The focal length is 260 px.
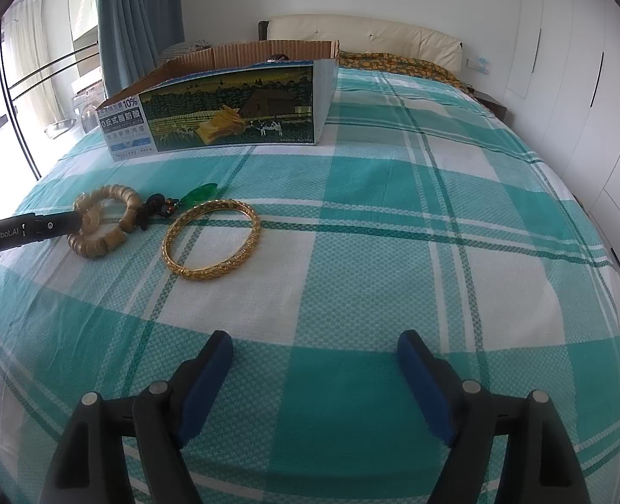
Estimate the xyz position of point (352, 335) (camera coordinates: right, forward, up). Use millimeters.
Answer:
(20, 120, -40)

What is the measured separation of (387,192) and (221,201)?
0.123 metres

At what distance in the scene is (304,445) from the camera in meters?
0.087

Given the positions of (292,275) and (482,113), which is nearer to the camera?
(292,275)

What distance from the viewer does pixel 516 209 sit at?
0.184 m

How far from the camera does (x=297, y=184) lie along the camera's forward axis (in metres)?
0.199

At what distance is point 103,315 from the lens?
0.124 metres

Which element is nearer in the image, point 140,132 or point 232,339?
point 232,339

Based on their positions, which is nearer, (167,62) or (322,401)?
(322,401)

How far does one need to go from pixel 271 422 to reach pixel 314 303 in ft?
0.205

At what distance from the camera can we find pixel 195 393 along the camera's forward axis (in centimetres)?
6.8

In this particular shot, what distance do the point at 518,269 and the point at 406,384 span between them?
0.390ft

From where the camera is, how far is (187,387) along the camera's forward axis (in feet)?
0.226

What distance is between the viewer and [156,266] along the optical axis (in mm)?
150

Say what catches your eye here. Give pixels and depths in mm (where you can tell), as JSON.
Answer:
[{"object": "headboard", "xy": [361, 38], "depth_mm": 1567}, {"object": "beads", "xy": [104, 222], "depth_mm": 182}, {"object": "bangle", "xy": [211, 239]}, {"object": "box", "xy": [233, 107], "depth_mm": 214}]

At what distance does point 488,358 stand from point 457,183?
158mm

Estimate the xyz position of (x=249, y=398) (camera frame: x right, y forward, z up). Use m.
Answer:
(-0.027, 0.100, -0.064)

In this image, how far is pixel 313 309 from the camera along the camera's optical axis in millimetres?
130
